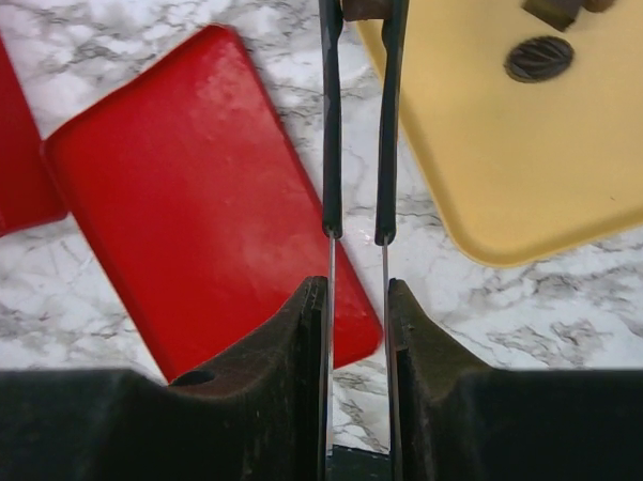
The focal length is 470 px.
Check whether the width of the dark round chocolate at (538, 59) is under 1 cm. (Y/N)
N
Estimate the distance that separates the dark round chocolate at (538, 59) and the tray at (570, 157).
6.0 cm
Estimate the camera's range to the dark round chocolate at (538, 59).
24.4 cm
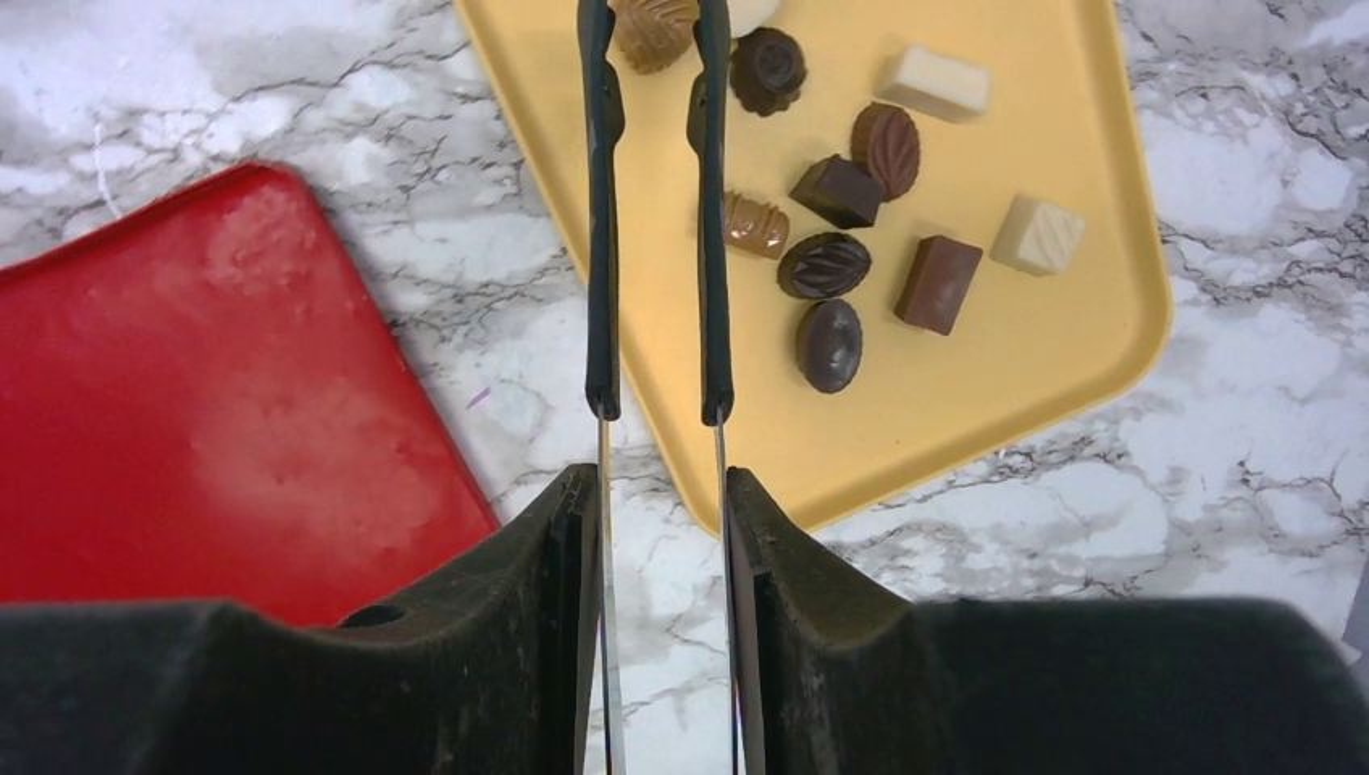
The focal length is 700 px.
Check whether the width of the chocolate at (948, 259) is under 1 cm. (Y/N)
N
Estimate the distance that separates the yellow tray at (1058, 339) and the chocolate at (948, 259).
7.4 cm
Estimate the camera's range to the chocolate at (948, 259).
26.9 cm
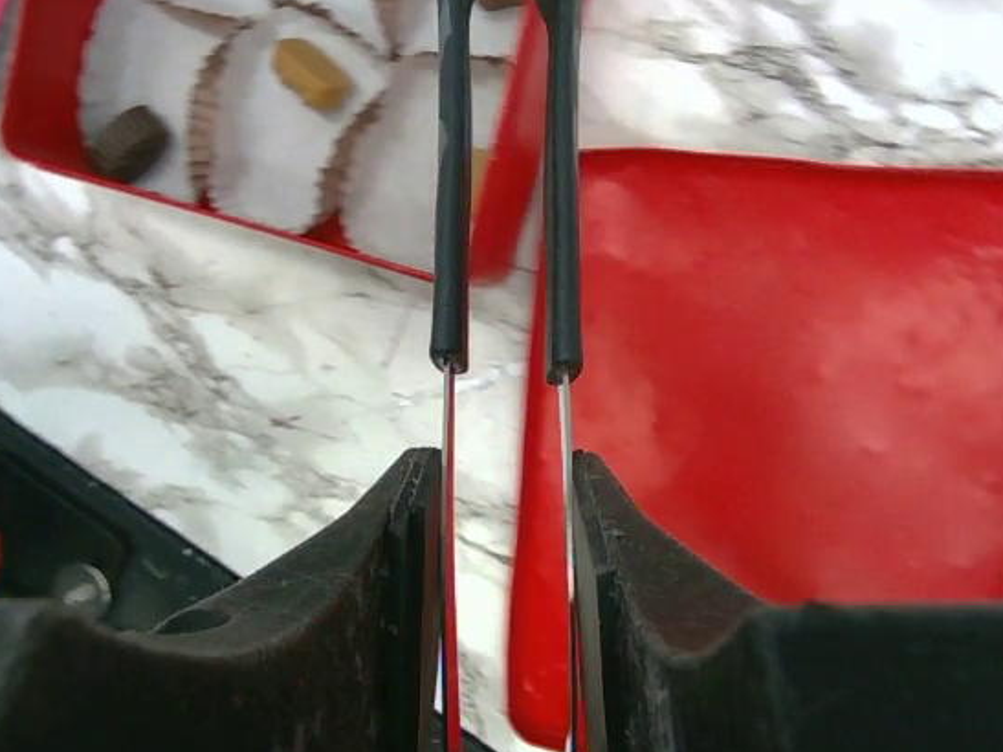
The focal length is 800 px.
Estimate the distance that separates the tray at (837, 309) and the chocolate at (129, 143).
29.9 cm
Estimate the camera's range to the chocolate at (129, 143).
33.6 cm
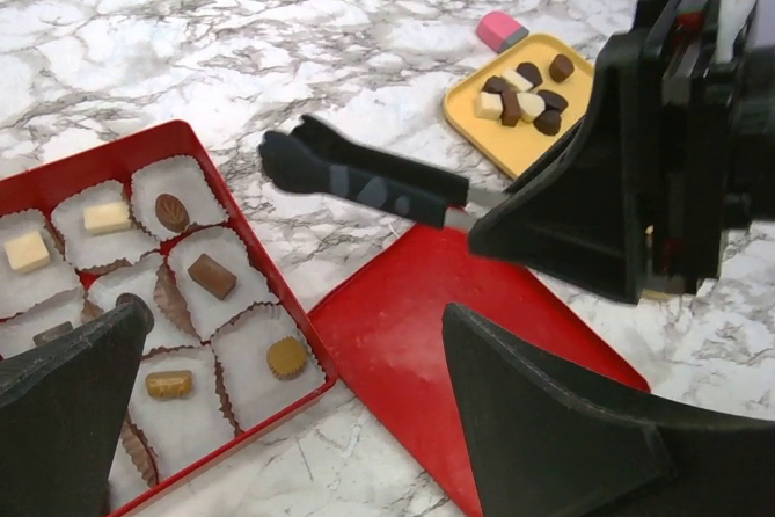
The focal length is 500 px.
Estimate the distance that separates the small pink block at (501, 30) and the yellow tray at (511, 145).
16.3 cm
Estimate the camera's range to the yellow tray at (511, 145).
53.9 cm
